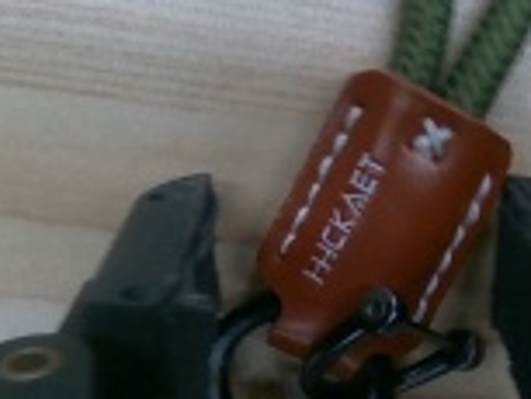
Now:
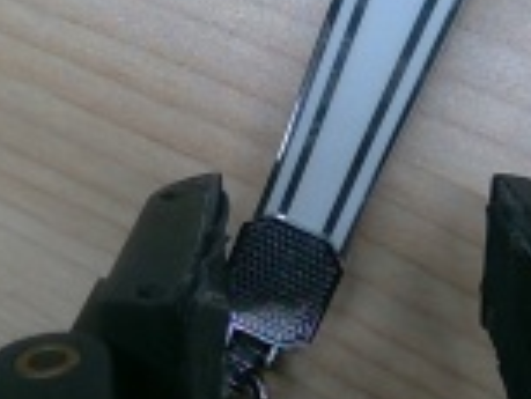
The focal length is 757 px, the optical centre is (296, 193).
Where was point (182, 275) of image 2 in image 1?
on the gripper
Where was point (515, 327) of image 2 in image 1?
on the gripper
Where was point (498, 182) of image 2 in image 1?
on the gripper
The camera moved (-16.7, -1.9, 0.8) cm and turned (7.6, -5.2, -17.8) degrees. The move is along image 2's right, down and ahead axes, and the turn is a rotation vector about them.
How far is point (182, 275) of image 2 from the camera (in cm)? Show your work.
Match in image 1: it moves with the camera, so can't triangulate
Depth: about 7.3 cm
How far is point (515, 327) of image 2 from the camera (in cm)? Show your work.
Match in image 1: it moves with the camera, so can't triangulate
Depth: about 8.6 cm
